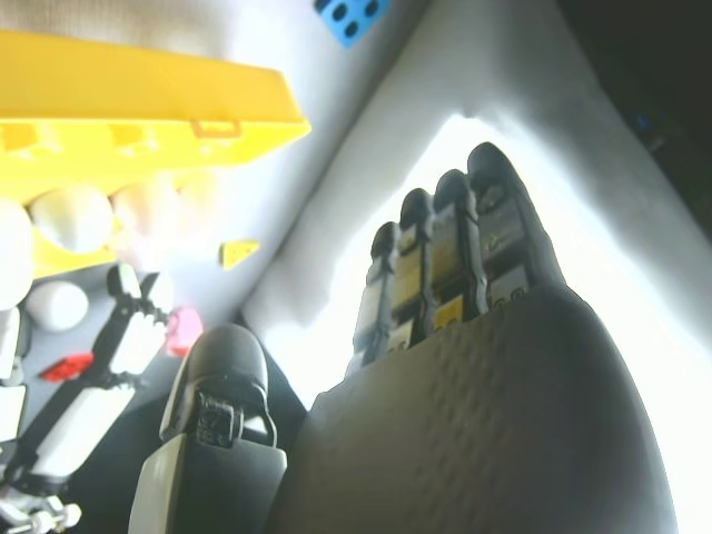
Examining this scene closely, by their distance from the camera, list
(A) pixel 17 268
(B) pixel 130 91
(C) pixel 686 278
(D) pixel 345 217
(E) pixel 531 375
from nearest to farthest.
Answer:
(E) pixel 531 375, (B) pixel 130 91, (A) pixel 17 268, (C) pixel 686 278, (D) pixel 345 217

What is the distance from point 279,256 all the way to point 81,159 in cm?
32.5

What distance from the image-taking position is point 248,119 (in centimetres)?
18.0

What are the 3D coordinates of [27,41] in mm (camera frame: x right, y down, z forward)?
(-124, -83, 122)

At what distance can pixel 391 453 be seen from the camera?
0.225ft

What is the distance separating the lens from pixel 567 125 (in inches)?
9.92

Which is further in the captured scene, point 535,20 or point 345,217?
point 345,217

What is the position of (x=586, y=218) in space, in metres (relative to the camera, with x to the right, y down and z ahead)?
(0.149, -0.042, 0.256)

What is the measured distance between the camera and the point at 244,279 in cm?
51.0

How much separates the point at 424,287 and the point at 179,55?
16.1cm

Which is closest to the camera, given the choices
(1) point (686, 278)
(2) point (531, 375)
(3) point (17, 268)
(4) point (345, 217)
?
(2) point (531, 375)

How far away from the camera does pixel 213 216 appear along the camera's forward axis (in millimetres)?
256

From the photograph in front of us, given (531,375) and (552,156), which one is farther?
(552,156)

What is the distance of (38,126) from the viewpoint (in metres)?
0.137

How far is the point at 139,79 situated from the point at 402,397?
166mm

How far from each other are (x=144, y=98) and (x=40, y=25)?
6.0cm

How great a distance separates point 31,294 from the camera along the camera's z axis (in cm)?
26.4

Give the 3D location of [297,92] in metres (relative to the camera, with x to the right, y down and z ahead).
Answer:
(-0.061, -0.141, 0.276)

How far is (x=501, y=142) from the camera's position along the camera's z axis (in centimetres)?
26.5

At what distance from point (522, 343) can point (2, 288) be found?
0.256 metres

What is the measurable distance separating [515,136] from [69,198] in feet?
0.915

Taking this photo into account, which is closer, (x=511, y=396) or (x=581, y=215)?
(x=511, y=396)

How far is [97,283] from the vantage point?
0.314 metres
